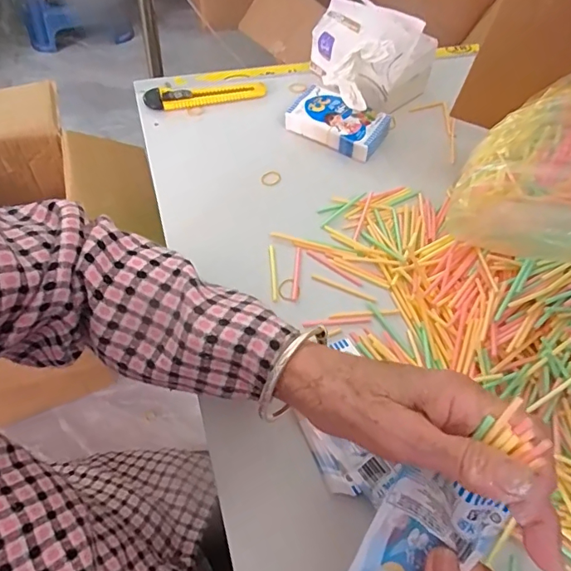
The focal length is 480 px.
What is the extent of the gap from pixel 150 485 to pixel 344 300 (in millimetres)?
261

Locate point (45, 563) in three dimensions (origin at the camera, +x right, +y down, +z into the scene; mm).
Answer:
(-120, 139, 240)

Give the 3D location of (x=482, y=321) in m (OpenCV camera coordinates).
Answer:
(0.163, 0.030, 0.396)

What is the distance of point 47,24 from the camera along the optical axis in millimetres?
1626

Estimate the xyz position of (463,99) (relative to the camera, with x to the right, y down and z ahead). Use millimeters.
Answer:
(195, -204, 525)

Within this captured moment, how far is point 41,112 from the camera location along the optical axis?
730mm

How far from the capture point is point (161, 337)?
0.992 ft

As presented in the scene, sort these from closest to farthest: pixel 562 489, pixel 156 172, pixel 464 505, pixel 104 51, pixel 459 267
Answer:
pixel 464 505 < pixel 562 489 < pixel 459 267 < pixel 156 172 < pixel 104 51

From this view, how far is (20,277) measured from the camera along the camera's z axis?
0.264 m

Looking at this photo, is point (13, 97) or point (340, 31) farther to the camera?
point (13, 97)

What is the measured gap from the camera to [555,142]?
450mm

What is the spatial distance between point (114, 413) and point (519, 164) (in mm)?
901

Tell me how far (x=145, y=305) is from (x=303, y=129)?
334 mm

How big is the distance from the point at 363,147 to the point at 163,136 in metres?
0.235

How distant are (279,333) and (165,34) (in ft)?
6.120

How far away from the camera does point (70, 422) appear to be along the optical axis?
39.35 inches

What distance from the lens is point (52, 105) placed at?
2.431ft

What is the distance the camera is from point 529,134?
46.2 centimetres

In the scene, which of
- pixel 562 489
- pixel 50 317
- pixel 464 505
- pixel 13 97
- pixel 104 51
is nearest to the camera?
pixel 464 505

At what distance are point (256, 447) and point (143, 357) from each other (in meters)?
0.108

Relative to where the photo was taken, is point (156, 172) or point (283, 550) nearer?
point (283, 550)

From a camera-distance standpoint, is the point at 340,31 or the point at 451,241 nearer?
the point at 451,241

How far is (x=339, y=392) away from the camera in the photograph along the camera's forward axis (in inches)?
9.45
